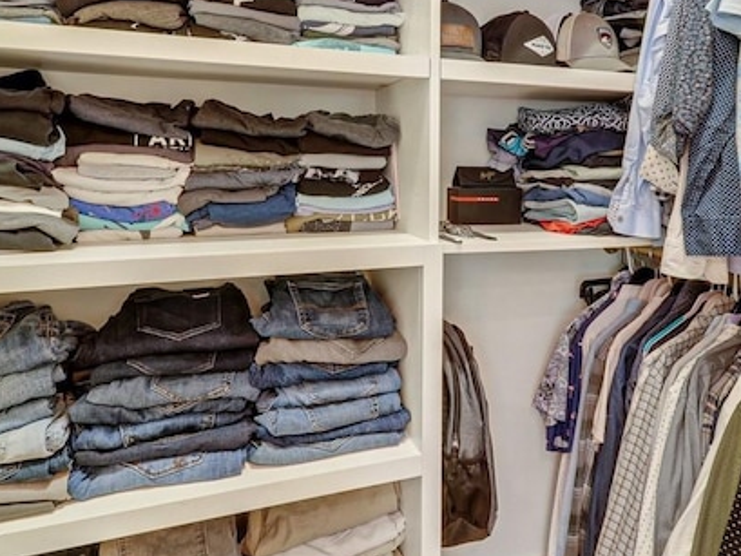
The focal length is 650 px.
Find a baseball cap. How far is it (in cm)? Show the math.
Pixel: (519, 40)
Edges: (481, 33), (557, 47)
Size in the image = sqrt((557 - 481)**2 + (47 - 33)**2) = 77 px
True size ~ 17.3 cm
Depth = focal length * true size / size in the image = 650 * 17.3 / 77 = 146.0 cm
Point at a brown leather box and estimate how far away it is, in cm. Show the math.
Pixel: (484, 198)
Edges: (450, 192), (520, 201)
Size in the image = sqrt((520 - 450)**2 + (201 - 192)**2) = 71 px
True size ~ 16.4 cm
Depth = focal length * true size / size in the image = 650 * 16.4 / 71 = 150.1 cm
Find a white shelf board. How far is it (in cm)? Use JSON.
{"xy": [142, 265], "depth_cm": 104.0}
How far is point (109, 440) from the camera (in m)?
1.067
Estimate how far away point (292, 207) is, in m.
1.269
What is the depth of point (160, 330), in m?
1.140
